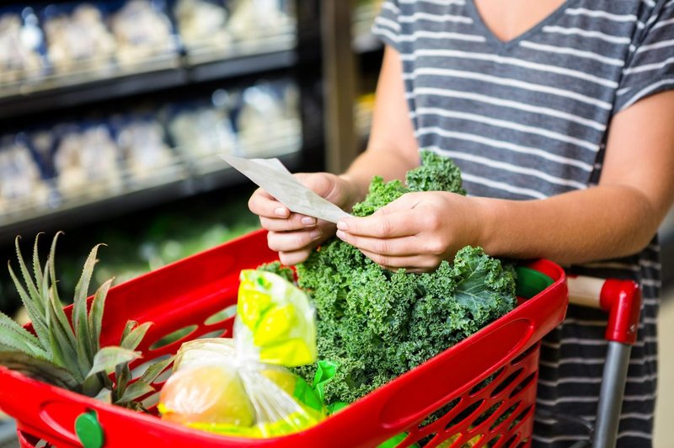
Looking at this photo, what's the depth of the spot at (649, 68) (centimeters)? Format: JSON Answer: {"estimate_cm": 143.2}
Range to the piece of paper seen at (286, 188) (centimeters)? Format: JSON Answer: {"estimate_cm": 120.6}
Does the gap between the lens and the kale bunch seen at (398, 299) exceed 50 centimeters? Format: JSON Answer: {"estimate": true}
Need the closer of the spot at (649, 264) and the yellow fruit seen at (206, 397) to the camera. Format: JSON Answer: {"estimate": "yellow fruit seen at (206, 397)"}
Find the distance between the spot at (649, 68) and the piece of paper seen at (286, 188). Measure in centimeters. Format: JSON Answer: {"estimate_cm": 54.1}
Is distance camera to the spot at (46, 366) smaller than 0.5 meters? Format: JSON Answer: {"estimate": false}
